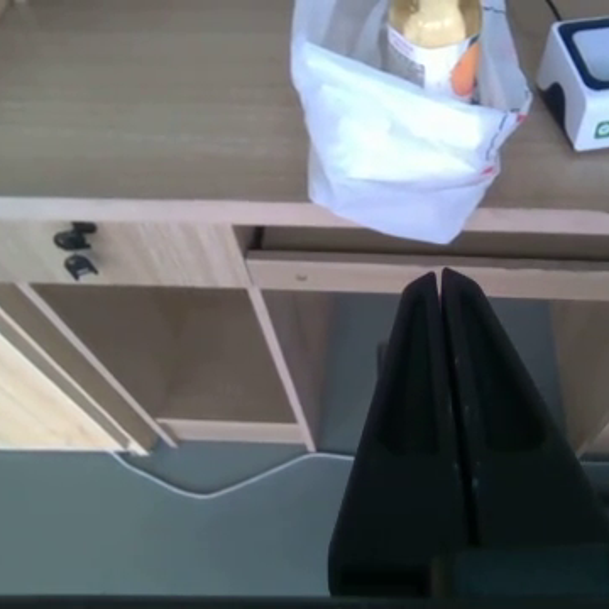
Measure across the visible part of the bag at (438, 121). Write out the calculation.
True size ≈ 16.6 cm
Endpoints: (305, 121), (520, 121)
Size in the image = 520 − 305 = 215 px
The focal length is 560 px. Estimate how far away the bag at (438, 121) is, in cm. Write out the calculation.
Distance from the camera = focal length × true size / size in the image = 560 × 16.6 / 215 = 43.2 cm
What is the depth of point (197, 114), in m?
0.574
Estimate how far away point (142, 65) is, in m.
0.624
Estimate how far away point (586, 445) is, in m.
1.016
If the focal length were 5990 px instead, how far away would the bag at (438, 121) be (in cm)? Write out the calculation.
Distance from the camera = focal length × true size / size in the image = 5990 × 16.6 / 215 = 462.5 cm
